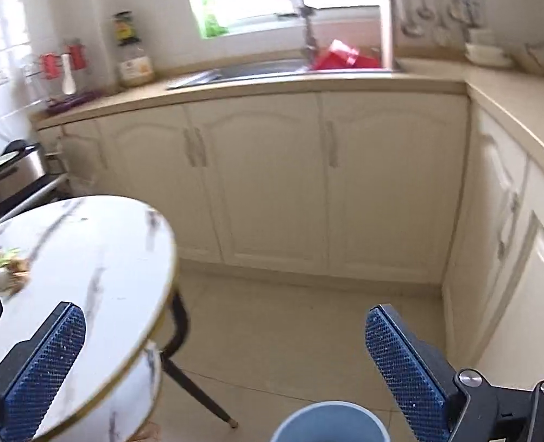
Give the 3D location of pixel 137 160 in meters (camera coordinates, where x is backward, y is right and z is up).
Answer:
(-1.136, -0.485, 0.219)

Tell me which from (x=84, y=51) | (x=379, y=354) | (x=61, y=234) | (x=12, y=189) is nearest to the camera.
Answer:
(x=379, y=354)

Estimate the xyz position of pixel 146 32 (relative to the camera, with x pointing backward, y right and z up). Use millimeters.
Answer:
(-1342, -572, 906)

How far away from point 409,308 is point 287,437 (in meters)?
0.662

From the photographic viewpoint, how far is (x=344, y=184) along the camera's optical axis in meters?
0.970

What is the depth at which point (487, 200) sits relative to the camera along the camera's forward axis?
646 mm

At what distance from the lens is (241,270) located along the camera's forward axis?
1.298 metres

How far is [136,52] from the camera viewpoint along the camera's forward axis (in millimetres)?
1337

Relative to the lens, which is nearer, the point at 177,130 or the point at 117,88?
the point at 177,130

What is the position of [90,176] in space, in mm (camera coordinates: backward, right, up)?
(-1245, -753, 185)

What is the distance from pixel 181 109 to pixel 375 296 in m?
0.930

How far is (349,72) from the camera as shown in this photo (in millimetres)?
849

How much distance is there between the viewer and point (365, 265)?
1114 millimetres

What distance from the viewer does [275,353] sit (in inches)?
40.10

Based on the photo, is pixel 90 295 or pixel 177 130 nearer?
pixel 90 295

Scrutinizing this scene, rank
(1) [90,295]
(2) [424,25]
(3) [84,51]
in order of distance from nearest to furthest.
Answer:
1. (1) [90,295]
2. (2) [424,25]
3. (3) [84,51]

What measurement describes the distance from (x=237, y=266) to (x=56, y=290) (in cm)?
95.3

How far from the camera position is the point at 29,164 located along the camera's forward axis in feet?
3.086

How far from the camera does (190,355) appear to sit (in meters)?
1.031

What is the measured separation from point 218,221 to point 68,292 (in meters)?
0.848

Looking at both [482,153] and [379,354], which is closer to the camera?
[379,354]

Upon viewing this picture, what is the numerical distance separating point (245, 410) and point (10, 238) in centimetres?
75.6

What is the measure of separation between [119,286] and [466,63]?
4.163 ft
